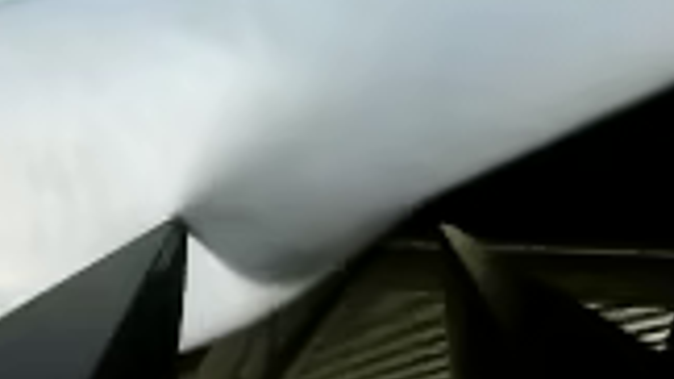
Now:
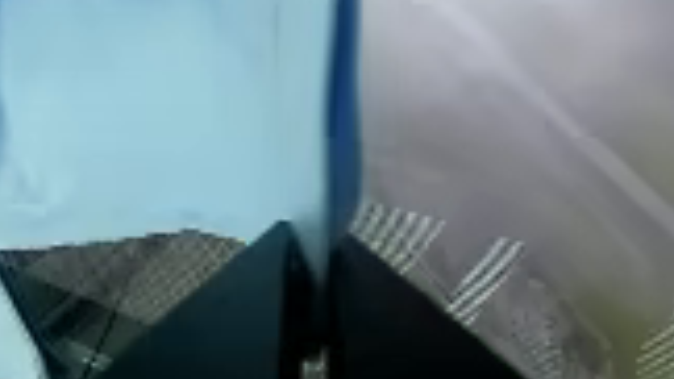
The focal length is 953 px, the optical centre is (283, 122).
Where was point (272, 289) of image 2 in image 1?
on the gripper
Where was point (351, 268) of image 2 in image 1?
on the gripper
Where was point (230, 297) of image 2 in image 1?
on the gripper
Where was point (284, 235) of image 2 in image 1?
on the gripper
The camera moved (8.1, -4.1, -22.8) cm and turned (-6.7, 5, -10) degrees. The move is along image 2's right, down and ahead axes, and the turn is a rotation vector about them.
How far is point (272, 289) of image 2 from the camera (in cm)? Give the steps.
Same point in image 1: it moves with the camera, so can't triangulate
Depth ≈ 13.2 cm
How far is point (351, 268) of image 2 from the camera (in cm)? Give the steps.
Same point in image 1: it moves with the camera, so can't triangulate
Depth ≈ 13.9 cm
